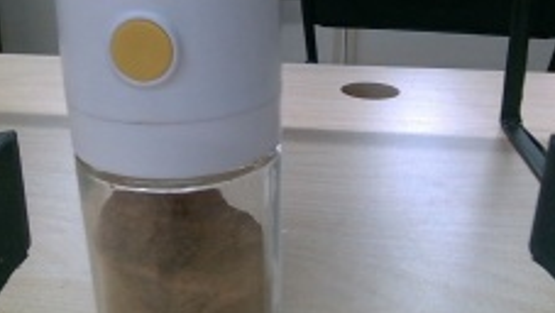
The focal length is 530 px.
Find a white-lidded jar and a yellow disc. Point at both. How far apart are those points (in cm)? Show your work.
White-lidded jar: pixel (167, 18), depth: about 11.6 cm
Yellow disc: pixel (140, 40), depth: about 11.7 cm
Gap across the image: about 0.8 cm
Depth gap = 11.7 - 11.6 = 0.1 cm
Distance = sqrt(gap across the image^2 + depth gap^2) = sqrt(0.8^2 + 0.1^2) = 0.8 cm
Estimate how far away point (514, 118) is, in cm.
36.7
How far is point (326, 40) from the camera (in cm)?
154.5
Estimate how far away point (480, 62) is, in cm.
143.3
